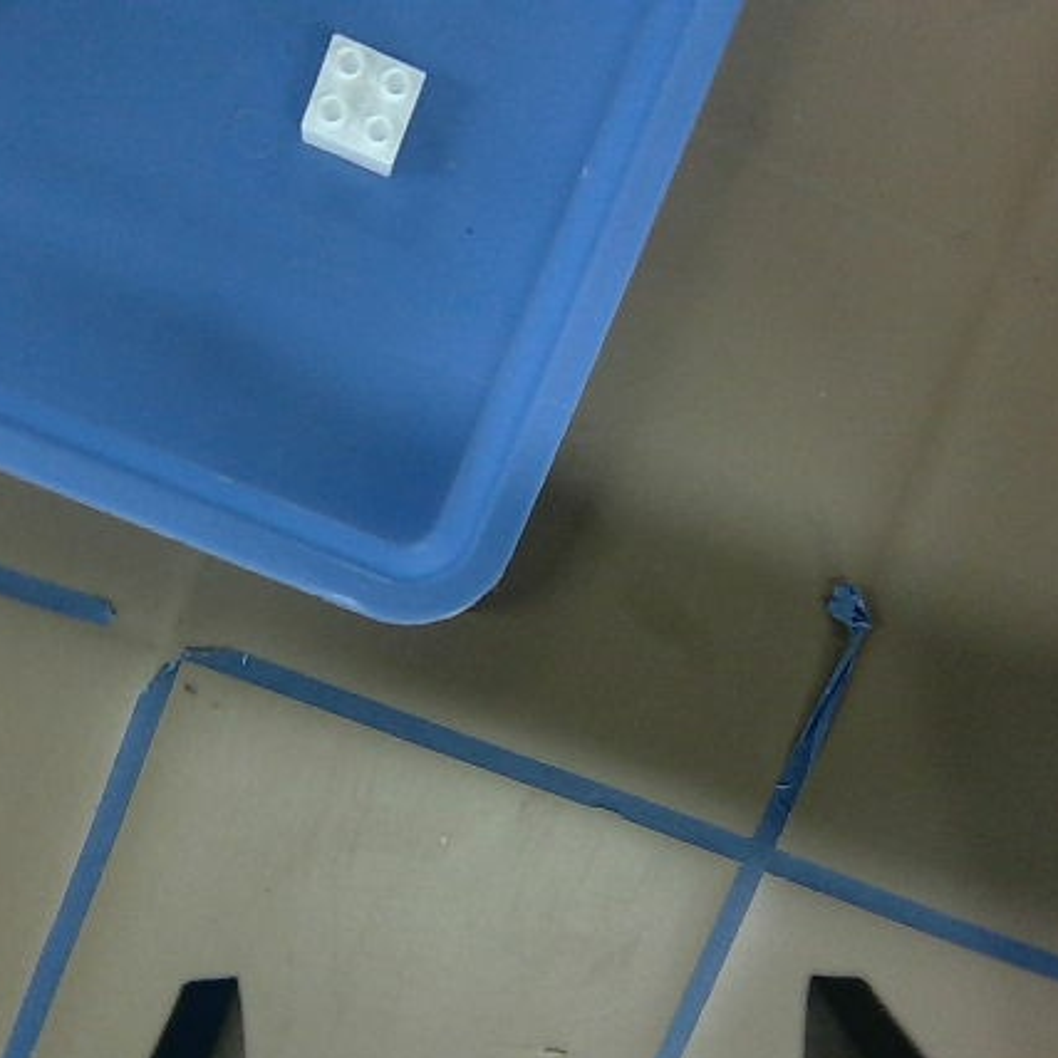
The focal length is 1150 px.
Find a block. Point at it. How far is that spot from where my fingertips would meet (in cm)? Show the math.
Where the fingertips would meet: at (531, 1010), depth ≈ 16.0 cm
Block: at (367, 92), depth ≈ 37.5 cm
Ahead = object depth - fingertip depth = 37.5 - 16.0 = 21.5 cm
Right of the fingertips ≈ -3.8 cm
Down from the fingertips ≈ -22.2 cm
Distance = √(ahead² + right² + down²) = √(21.5² + (-3.8)² + (-22.2)²) = 31.1 cm
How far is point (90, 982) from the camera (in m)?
0.433
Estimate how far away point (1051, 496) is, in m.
0.442
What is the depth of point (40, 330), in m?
0.395
